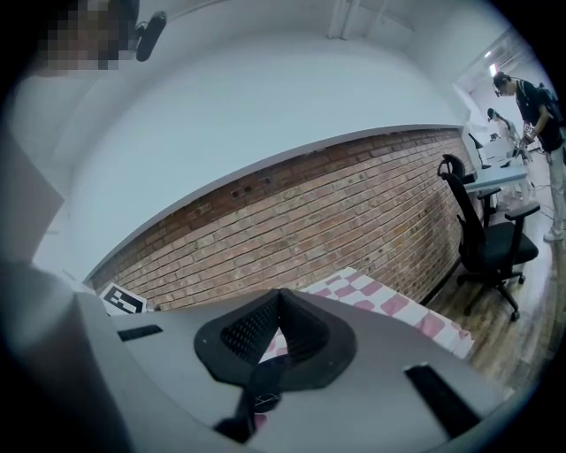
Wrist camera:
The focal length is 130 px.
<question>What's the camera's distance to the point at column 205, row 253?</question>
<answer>Approx. 678 mm</answer>
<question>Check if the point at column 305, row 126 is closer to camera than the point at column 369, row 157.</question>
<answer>Yes</answer>
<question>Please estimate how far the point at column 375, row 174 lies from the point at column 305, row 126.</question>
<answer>Approx. 516 mm</answer>
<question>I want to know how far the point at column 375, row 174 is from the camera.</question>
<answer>Approx. 715 mm</answer>
